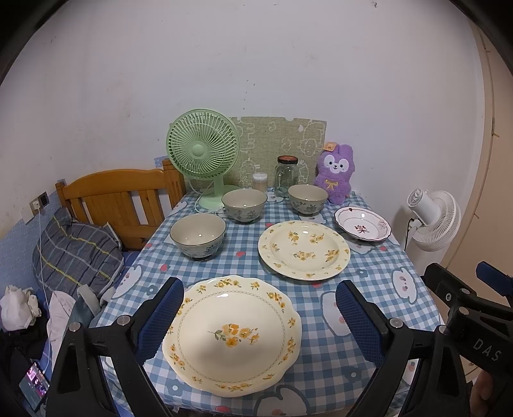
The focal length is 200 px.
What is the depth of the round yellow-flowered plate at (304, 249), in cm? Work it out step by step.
Physical size ≈ 20.4 cm
Edges: (257, 245), (350, 255)
Size in the image = sqrt((350 - 257)^2 + (255 - 245)^2) = 94 px
Depth = focal length * physical size / size in the image = 200 * 20.4 / 94 = 43.4 cm
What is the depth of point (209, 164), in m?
0.51
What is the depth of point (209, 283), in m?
0.34
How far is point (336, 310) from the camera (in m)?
0.32
